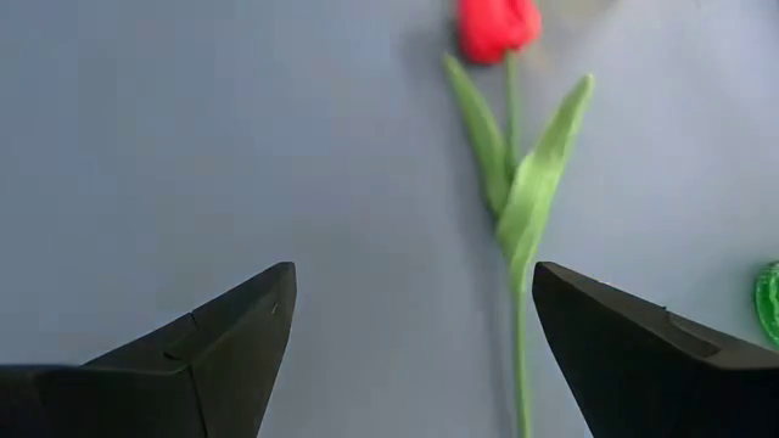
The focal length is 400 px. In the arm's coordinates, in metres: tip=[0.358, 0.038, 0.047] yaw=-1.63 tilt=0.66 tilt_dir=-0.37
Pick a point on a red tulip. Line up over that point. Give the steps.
Red tulip: pixel (499, 26)
Spot straight below the gripper: (379, 296)
Offset right in the image ≈ 0.051 m
Offset up in the image ≈ 0.123 m
Image right, in the arm's axes = (cos(yaw), sin(yaw)) = (cos(-1.63), sin(-1.63)) = (-0.059, -0.998)
Image up, in the arm's axes = (-sin(yaw), cos(yaw)) = (0.998, -0.059)
Move = offset right × image right + offset up × image up = 0.051 × (-0.059, -0.998) + 0.123 × (0.998, -0.059) = (0.120, -0.058) m
New position = tip + move = (0.358, 0.038) + (0.120, -0.058) = (0.478, -0.020) m
Distance to move = √(0.120² + (-0.058)²) = 0.133 m
Already lined up (within 0.02 m)? 0.133 ≥ 0.02, so no
